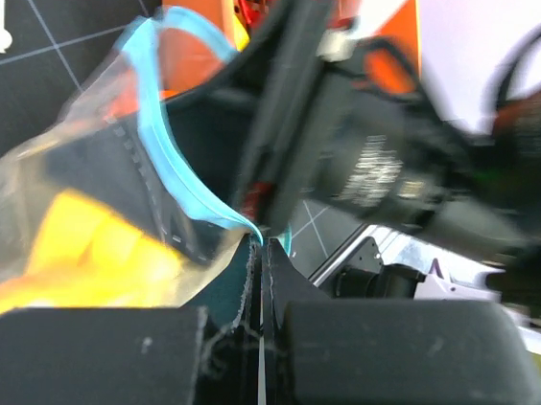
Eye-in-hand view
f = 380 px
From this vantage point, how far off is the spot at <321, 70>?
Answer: approx. 5.1 in
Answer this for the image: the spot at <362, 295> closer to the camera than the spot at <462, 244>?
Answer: no
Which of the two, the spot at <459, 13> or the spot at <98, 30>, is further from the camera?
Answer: the spot at <459, 13>
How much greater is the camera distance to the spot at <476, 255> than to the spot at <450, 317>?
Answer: approx. 5.5 in
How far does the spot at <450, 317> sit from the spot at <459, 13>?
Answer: approx. 26.3 in
